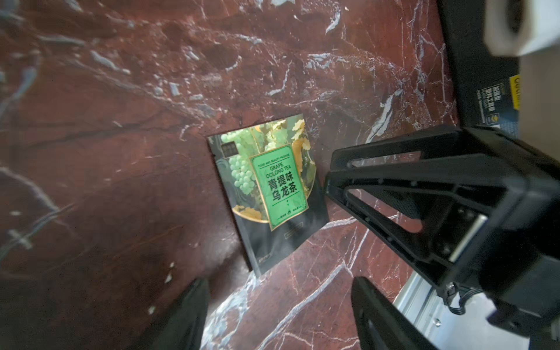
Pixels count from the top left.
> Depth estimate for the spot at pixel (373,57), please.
~22.2 cm
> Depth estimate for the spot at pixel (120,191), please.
~9.8 cm
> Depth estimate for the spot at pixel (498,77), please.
~30.7 cm
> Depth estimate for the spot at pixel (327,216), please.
~17.3 cm
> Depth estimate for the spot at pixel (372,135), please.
~21.5 cm
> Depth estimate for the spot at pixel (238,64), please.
~13.5 cm
